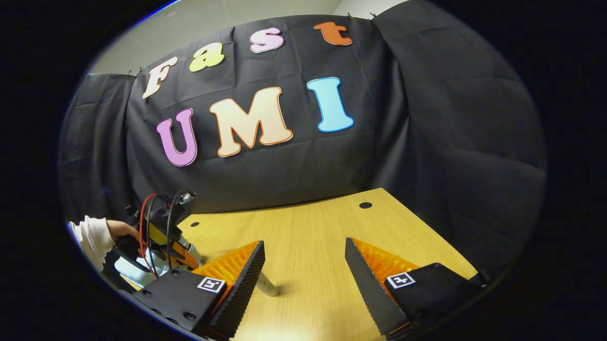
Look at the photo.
Need depth of the spot at <209, 88> from the camera. (in inches) Roughly is fine.
25 inches

Need depth of the spot at <305, 194> from the camera. (in inches) Roughly is fine.
30 inches

Need depth of the spot at <290, 125> from the camera. (in inches) Roughly is fine.
28 inches

Need depth of the spot at <424, 109> from the camera. (in inches) Roughly is fine.
23 inches

Need depth of the spot at <432, 123> from the camera. (in inches) Roughly is fine.
22 inches

